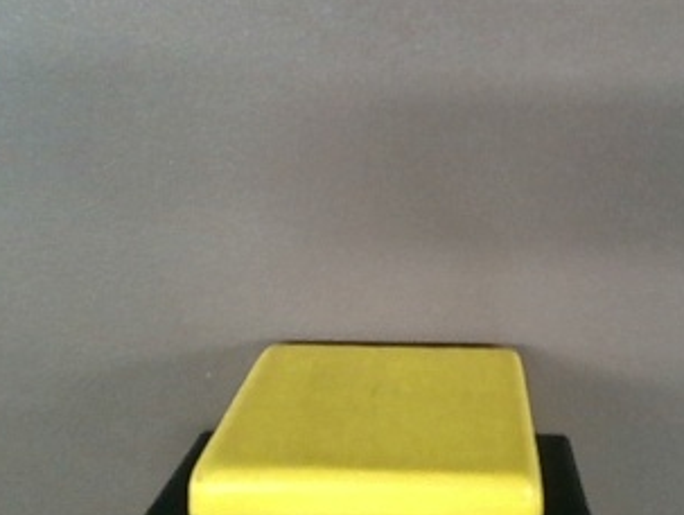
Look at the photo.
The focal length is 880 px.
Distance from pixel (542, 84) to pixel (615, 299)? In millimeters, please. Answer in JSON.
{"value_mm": 44}
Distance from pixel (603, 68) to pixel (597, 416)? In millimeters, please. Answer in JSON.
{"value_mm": 68}
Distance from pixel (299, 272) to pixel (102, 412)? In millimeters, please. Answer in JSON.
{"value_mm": 49}
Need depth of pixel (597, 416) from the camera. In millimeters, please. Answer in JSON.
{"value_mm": 172}
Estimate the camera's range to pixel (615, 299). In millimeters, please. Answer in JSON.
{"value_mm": 166}
